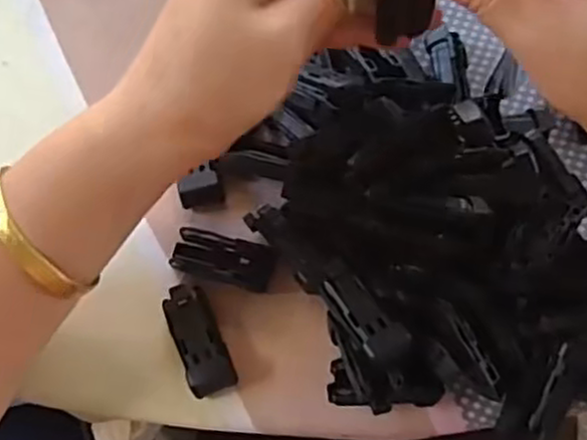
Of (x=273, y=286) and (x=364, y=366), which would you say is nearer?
(x=364, y=366)

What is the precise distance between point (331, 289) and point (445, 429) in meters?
0.081

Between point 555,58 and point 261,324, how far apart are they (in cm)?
16.6

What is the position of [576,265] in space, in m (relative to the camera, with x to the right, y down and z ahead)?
(0.121, 0.020, 0.313)

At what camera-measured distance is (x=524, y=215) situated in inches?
11.82

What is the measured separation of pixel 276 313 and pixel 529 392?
0.367 feet

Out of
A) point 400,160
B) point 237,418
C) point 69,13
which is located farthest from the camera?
point 69,13

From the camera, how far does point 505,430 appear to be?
65.3 centimetres

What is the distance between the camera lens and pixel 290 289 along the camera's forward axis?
329mm

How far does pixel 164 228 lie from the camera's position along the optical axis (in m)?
0.346

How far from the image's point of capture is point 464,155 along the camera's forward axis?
0.295m

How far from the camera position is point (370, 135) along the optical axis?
290 millimetres

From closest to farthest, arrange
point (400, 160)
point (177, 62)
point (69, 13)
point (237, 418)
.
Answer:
point (177, 62), point (400, 160), point (237, 418), point (69, 13)

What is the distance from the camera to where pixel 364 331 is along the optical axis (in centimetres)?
29.6

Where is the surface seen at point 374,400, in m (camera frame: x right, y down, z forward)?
(0.032, 0.072, 0.294)

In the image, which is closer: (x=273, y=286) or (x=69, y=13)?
(x=273, y=286)

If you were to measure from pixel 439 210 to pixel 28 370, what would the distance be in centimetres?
18.5

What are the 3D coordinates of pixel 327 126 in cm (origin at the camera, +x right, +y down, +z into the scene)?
(1.5, -4.1, 32.1)

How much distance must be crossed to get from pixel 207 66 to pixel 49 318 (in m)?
0.143

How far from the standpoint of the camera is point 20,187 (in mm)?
265

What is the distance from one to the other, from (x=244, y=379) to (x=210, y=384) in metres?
0.017

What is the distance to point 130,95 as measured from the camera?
24.7 centimetres

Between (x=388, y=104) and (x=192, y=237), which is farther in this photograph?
(x=192, y=237)
